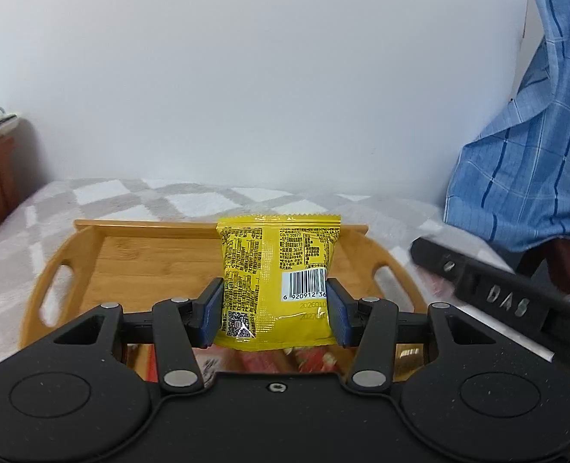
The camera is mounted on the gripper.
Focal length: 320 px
> Can you estimate how far the bamboo tray @ (149,263) is from the yellow snack packet @ (278,281)? No need to be exact.
I'd say 233 millimetres.
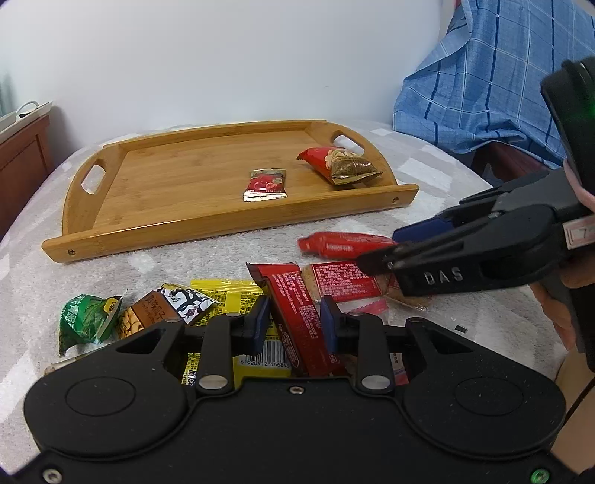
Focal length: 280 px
> Can you estimate how far the yellow packet @ (231,298) is from the red-and-gold nut bag @ (340,164)? No need to be exact.
I'd say 167 millimetres.
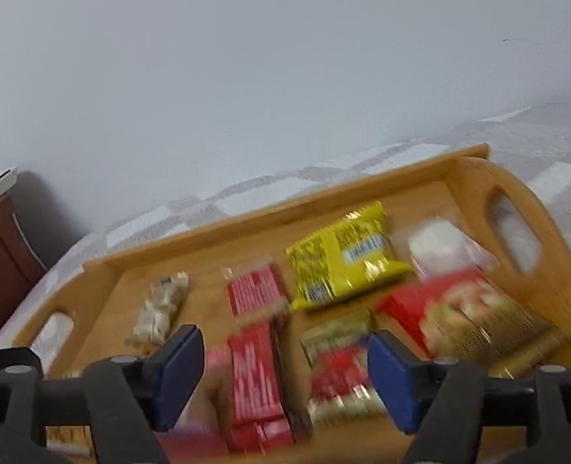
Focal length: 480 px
> Can you estimate how far pixel (509,214) is from the red bar @ (257,384)? No need to be exact.
I'd say 195 millimetres.
